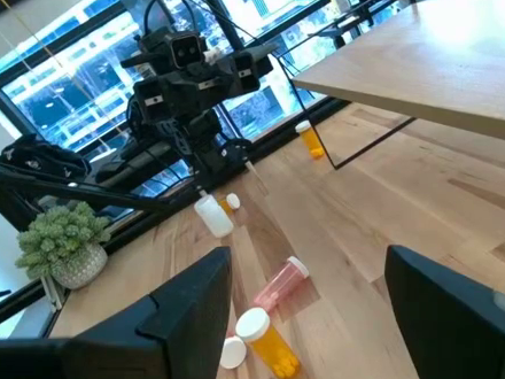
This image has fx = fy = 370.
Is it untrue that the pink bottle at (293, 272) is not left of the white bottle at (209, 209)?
no
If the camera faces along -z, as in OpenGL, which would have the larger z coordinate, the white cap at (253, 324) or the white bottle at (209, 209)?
the white cap
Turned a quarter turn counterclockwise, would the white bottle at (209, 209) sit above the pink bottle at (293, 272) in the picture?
no
